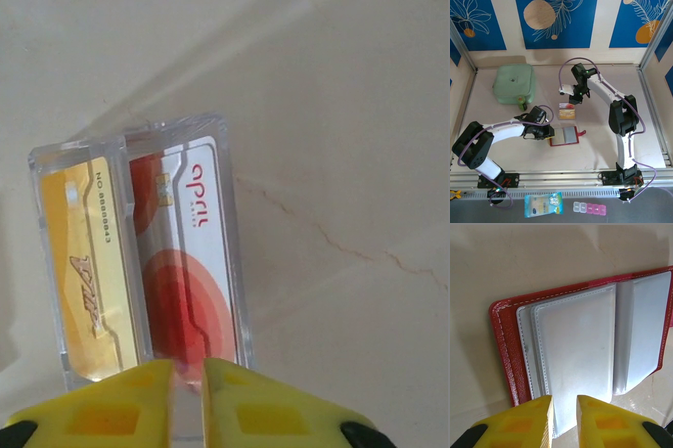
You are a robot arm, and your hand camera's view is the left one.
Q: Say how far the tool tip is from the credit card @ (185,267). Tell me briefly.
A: Approximately 1.9 in.
